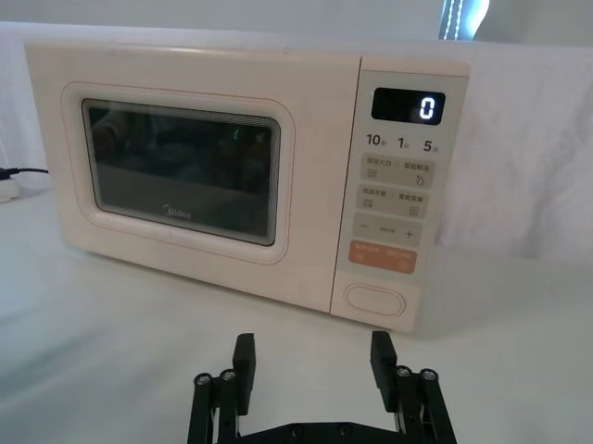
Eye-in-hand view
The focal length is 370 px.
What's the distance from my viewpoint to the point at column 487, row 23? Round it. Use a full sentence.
Along the camera's viewing axis, the point at column 487, row 23 is 24 in out.
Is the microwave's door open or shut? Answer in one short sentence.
The microwave's door is shut.
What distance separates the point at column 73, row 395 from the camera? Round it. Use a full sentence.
As far as I can tell, the point at column 73, row 395 is 11 in from the camera.
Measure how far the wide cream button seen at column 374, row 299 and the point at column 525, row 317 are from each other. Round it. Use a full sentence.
distance from the wide cream button seen at column 374, row 299 to the point at column 525, row 317 is roughly 8 in
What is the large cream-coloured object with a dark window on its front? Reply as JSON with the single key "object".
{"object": "microwave"}
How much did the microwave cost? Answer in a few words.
Can't tell from the photo.
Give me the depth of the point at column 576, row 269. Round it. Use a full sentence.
From the viewpoint of this photo, the point at column 576, row 269 is 21 in away.
